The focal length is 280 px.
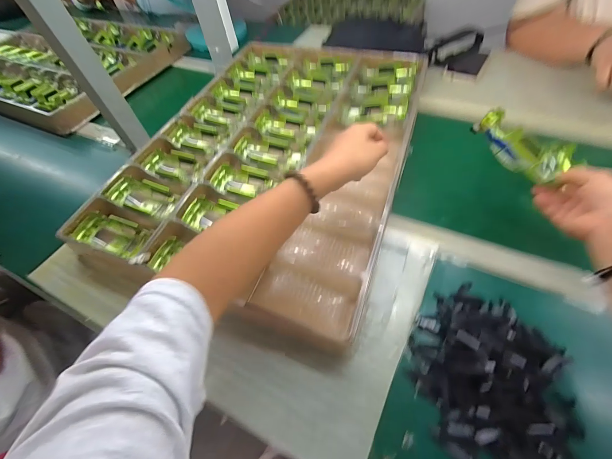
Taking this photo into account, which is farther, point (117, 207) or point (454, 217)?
point (454, 217)

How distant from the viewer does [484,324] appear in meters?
0.319

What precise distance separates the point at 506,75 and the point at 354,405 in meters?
0.732

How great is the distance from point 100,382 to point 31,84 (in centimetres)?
95.0

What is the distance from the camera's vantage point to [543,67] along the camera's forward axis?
59.9 centimetres

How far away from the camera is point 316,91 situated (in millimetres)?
603

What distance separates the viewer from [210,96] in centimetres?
59.5

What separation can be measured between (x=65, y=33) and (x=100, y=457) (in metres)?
0.561

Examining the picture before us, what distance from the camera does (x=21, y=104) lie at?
652mm

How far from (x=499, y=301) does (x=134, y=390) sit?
0.397m

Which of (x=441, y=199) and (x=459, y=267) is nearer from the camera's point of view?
(x=459, y=267)

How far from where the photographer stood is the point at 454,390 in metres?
0.298

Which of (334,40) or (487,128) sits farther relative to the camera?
(334,40)

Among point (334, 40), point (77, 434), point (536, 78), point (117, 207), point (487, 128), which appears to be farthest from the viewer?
point (334, 40)

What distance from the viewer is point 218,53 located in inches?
27.80

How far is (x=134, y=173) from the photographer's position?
0.482 m

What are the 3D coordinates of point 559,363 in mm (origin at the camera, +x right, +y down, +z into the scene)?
(283, 150, 308)

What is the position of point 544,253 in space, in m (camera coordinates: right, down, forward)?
(0.364, 0.037, 0.421)

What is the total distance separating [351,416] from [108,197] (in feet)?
1.577

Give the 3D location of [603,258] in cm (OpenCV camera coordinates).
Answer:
(30.0, 3.0, 27.8)

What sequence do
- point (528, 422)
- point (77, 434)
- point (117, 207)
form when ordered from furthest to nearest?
point (117, 207) > point (528, 422) > point (77, 434)

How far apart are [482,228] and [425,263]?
18.3 centimetres

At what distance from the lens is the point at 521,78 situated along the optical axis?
60.9 cm
